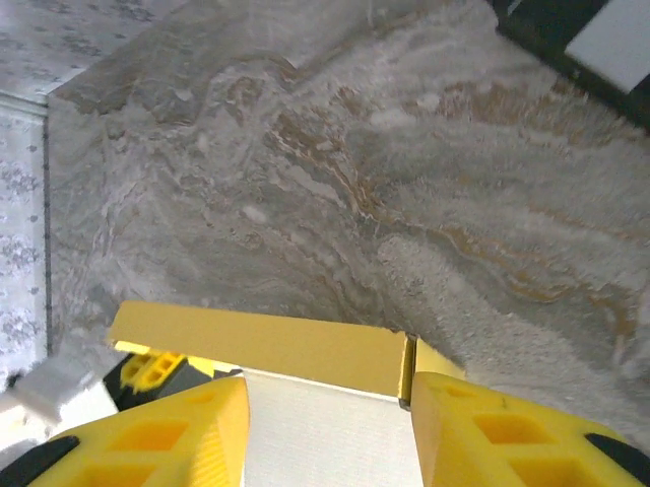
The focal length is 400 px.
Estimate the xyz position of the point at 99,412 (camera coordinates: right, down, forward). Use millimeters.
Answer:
(-130, 96, 225)

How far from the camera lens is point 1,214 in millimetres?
601

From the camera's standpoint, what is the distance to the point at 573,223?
241mm

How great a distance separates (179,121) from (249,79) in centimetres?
11.1

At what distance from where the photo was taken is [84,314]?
1.830 ft

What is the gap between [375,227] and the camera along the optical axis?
314 mm

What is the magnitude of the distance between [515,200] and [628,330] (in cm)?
9.8

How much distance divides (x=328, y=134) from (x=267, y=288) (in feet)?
0.496

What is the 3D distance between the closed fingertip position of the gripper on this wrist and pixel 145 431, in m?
0.040

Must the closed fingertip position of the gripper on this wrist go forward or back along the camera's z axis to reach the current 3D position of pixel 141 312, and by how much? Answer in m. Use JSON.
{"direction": "forward", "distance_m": 0.153}

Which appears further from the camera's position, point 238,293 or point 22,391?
point 238,293

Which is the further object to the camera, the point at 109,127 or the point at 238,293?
the point at 109,127

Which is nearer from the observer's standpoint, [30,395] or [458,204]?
[30,395]

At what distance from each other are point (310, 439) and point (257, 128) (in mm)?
291

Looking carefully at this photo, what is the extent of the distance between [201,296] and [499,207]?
1.006ft

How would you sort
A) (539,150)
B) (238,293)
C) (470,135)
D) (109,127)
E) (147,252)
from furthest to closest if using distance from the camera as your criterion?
(109,127), (147,252), (238,293), (470,135), (539,150)

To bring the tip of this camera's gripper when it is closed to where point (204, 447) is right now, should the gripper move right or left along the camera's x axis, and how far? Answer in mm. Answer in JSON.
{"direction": "left", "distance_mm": 21}

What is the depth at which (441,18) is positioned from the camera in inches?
11.36

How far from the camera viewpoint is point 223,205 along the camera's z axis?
40.8 cm

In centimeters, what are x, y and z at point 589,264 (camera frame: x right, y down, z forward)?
(15.8, 1.2, 23.6)

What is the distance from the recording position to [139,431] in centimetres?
7.1

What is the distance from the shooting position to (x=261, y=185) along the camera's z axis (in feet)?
1.249

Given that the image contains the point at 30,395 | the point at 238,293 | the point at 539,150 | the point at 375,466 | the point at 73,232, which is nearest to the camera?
the point at 30,395

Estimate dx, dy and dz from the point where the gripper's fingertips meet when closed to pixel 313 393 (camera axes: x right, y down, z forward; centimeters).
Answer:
(-1.2, 9.3, 24.8)

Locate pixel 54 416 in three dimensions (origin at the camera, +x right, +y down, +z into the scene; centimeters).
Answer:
(-13.9, 8.8, 20.1)

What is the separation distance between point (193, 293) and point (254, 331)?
0.252 m

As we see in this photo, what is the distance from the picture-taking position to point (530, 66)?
0.839ft
